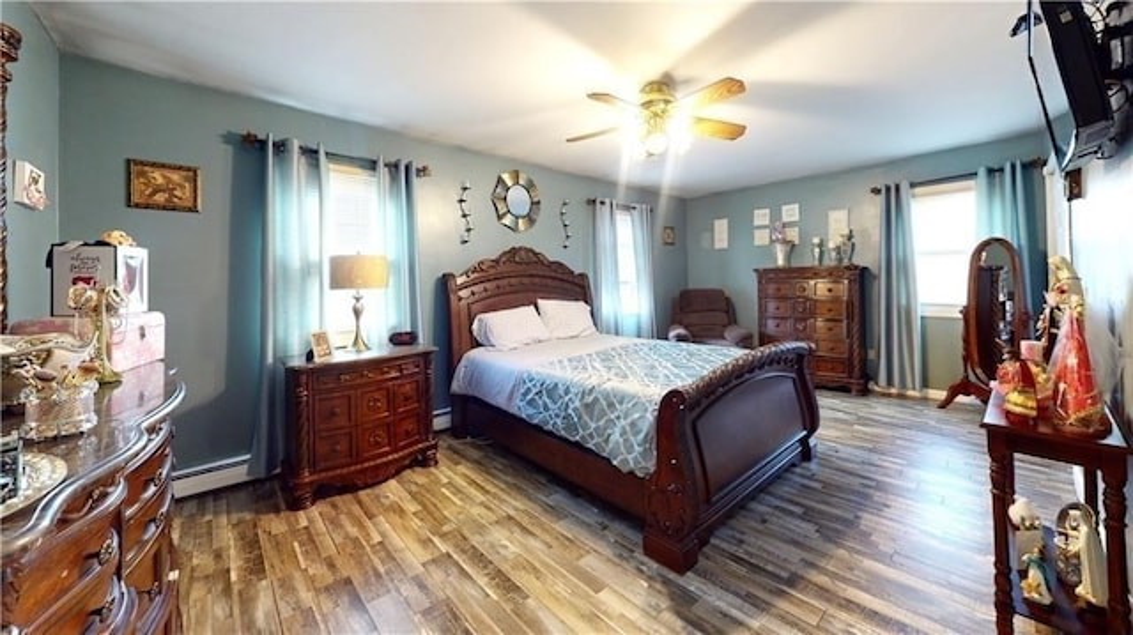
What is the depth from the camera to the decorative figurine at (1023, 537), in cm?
154.4
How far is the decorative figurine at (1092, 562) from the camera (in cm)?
134.0
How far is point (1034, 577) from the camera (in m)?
1.41
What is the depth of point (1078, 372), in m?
1.29
